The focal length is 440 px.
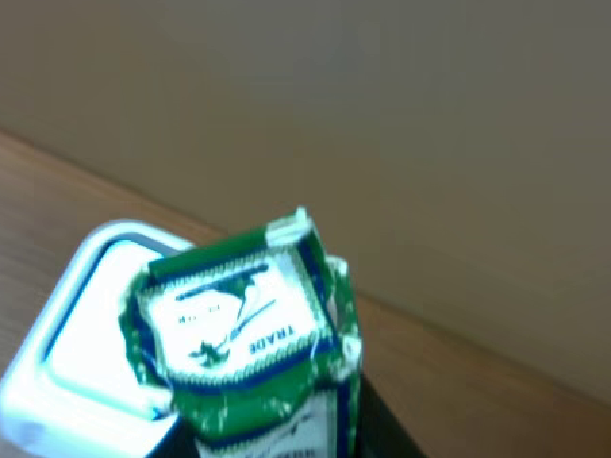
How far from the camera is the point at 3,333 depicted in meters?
0.266

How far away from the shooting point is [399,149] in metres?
0.271

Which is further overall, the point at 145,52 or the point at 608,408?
the point at 608,408

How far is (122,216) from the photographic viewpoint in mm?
347

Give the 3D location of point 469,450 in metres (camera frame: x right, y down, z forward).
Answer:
(0.131, 0.178, 0.355)

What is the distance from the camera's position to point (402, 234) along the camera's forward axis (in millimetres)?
322

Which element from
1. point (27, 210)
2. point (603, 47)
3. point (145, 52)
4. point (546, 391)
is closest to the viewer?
point (603, 47)

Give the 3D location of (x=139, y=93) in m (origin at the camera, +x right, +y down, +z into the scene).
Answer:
(-0.109, -0.089, 0.282)

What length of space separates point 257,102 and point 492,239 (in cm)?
18.4

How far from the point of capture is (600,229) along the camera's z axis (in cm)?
28.0

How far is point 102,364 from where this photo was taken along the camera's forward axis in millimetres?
214

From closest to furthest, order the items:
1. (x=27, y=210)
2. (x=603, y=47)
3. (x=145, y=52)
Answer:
(x=603, y=47) → (x=145, y=52) → (x=27, y=210)

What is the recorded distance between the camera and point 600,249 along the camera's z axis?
0.292 meters

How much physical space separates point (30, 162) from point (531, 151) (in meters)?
0.359

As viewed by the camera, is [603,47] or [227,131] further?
[227,131]

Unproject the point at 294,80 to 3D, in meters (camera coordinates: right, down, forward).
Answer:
(-0.007, -0.086, 0.252)

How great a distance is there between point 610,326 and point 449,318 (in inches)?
4.62

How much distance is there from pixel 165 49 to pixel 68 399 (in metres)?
0.197

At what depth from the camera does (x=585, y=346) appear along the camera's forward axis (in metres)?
0.370

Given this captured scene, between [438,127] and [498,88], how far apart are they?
3.7 centimetres

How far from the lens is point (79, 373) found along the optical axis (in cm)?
20.9

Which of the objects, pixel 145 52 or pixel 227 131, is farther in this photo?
pixel 227 131

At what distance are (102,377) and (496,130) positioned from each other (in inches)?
9.69
